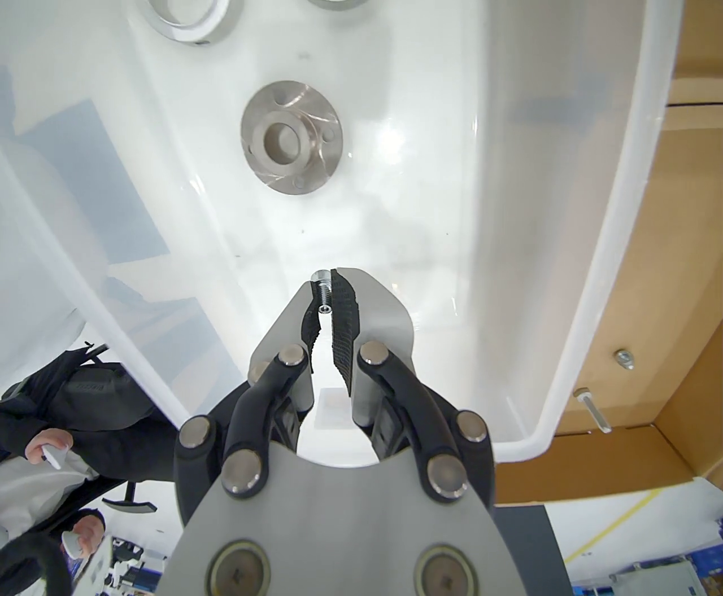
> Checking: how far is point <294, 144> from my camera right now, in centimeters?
Somewhere near 13.5 centimeters.
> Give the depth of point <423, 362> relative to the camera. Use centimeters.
I'd say 22.1 centimeters.
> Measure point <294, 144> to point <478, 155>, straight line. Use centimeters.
My estimate is 9.9 centimeters.
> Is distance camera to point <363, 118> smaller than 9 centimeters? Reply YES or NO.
NO
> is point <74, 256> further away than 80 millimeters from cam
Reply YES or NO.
YES
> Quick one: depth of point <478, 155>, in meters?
0.144 meters, roughly.
